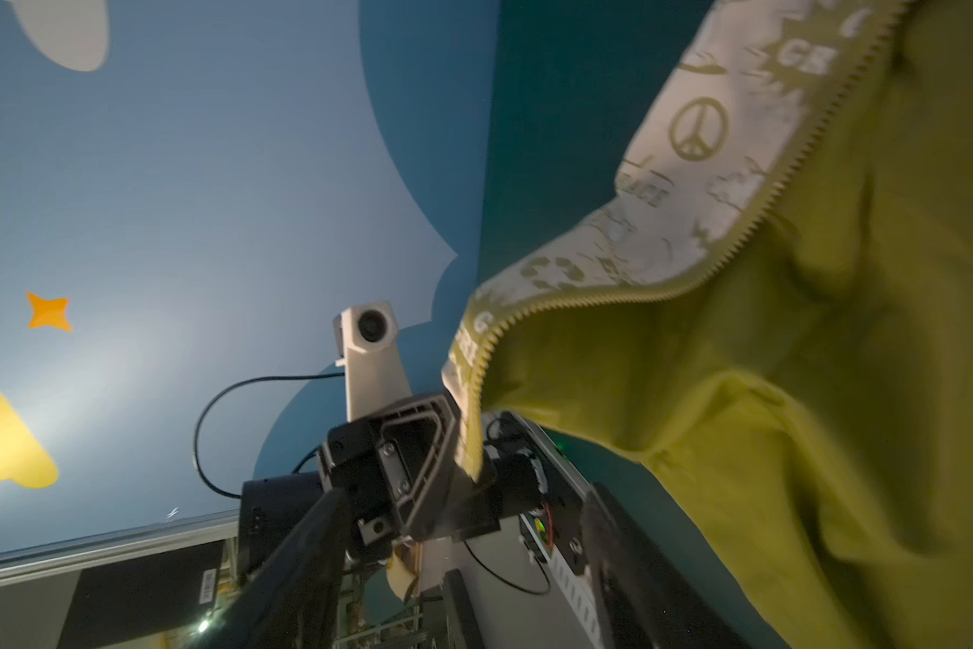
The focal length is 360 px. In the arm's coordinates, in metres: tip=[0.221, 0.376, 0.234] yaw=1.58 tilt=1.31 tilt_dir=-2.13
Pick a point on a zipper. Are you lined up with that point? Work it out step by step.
Zipper: pixel (816, 127)
Where the gripper would land if lowered straight down: (896, 431)
Gap right in the image ≈ -0.006 m
Gap up in the image ≈ 0.129 m
Image right, in the arm's axes = (cos(yaw), sin(yaw)) = (cos(1.58), sin(1.58)) = (-0.009, 1.000)
Image up, in the arm's axes = (-sin(yaw), cos(yaw)) = (-1.000, -0.009)
Move = gap right × image right + gap up × image up = -0.006 × (-0.009, 1.000) + 0.129 × (-1.000, -0.009) = (-0.129, -0.007) m
New position = tip + move = (0.221, 0.376) + (-0.129, -0.007) = (0.092, 0.369) m
Length of the move = √((-0.129)² + (-0.007)²) = 0.129 m
Lined up (within 0.02 m)? 0.129 ≥ 0.02, so no
